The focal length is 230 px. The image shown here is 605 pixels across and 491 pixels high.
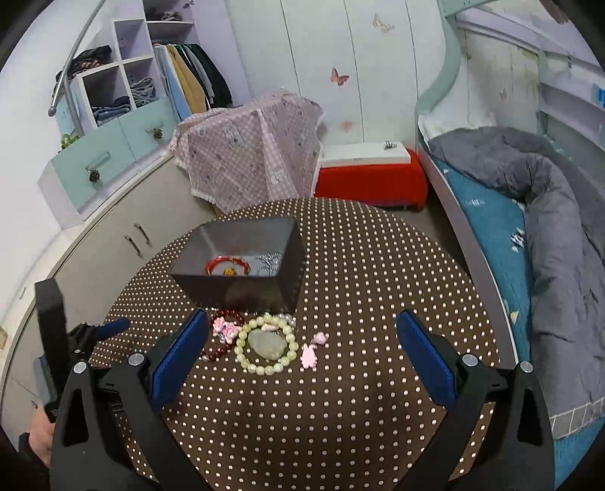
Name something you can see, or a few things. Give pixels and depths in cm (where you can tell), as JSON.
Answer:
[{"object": "grey duvet", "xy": [549, 226]}, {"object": "pale green beaded bracelet", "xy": [266, 346]}, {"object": "dark grey rectangular metal tin", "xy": [242, 265], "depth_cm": 32.2}]

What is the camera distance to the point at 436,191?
1.090 m

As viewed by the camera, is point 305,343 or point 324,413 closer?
point 324,413

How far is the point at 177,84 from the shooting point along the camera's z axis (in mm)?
880

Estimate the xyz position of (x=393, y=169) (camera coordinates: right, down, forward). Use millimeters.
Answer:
(530, -445, 1229)

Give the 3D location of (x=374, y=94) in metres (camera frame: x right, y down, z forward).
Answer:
(0.471, -0.990, 1.233)

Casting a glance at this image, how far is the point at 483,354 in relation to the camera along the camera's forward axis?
15.9cm

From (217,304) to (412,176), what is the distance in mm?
1317

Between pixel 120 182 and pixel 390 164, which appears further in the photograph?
pixel 390 164

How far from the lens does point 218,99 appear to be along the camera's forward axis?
118.5 centimetres

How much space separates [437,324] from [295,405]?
16.0 cm

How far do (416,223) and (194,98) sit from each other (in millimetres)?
1501

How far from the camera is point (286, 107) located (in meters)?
1.035

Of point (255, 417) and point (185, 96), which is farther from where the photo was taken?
point (185, 96)

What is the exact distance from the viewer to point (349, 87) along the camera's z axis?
1.240 m

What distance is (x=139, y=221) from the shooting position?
761mm

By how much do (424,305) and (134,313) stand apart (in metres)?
0.409

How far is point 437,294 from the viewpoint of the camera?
227mm
